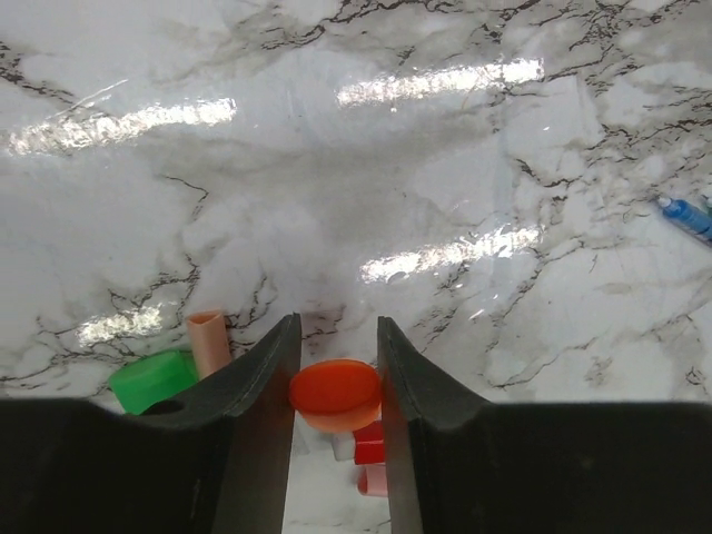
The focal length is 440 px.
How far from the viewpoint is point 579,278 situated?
0.19 metres

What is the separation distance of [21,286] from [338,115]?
0.392 ft

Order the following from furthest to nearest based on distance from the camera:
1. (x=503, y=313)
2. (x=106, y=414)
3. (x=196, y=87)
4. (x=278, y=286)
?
1. (x=503, y=313)
2. (x=278, y=286)
3. (x=196, y=87)
4. (x=106, y=414)

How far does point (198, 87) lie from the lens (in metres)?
0.14

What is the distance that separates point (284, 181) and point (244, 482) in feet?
0.33

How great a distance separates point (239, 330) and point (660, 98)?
19.3 centimetres

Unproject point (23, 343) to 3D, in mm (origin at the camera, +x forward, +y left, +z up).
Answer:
(146, 113, -24)

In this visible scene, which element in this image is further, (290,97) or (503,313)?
(503,313)

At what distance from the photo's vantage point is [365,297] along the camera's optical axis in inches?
6.69

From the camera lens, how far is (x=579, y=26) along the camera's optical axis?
0.531ft

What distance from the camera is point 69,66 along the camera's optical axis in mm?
129

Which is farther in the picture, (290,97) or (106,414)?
(290,97)

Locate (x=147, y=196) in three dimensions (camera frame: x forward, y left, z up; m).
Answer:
(0.143, 0.070, 0.025)

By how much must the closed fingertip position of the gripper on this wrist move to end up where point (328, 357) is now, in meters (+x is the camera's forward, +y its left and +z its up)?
(0.024, 0.006, -0.015)

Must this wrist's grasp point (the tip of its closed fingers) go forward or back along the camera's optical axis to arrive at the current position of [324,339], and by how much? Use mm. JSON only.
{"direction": "forward", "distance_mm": 21}

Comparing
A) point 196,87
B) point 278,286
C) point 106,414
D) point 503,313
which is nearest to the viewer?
point 106,414

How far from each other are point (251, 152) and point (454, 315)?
102 mm

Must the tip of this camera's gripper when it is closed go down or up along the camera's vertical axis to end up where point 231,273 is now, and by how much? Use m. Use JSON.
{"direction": "up", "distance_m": 0.018}

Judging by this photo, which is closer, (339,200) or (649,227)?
(339,200)

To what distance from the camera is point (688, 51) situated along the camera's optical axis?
0.17m

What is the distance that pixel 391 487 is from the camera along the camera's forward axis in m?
0.11

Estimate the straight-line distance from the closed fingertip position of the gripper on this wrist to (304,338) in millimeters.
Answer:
25

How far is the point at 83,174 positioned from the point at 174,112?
3.5cm

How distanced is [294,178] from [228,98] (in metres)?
0.03

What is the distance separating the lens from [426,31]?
0.15 meters

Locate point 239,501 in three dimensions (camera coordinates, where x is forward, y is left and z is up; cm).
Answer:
(7.6, 2.1, -4.0)

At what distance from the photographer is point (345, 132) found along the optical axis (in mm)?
152
